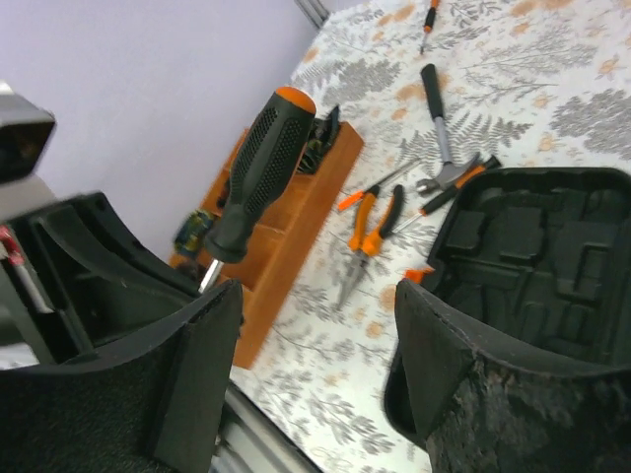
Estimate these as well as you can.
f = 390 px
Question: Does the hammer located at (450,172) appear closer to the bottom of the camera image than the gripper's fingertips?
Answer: No.

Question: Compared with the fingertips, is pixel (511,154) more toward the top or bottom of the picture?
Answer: Top.

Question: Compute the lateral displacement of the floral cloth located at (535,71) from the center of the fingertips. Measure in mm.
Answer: Right by 241 mm.

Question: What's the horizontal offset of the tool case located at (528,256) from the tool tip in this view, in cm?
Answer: Right by 17.0 cm.

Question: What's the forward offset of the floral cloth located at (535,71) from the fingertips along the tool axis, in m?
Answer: 0.337 m.

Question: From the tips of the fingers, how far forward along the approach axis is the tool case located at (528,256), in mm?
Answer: 109 mm.

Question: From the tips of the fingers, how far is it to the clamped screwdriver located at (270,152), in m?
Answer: 0.072 m.

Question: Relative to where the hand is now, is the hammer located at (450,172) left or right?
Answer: Right.

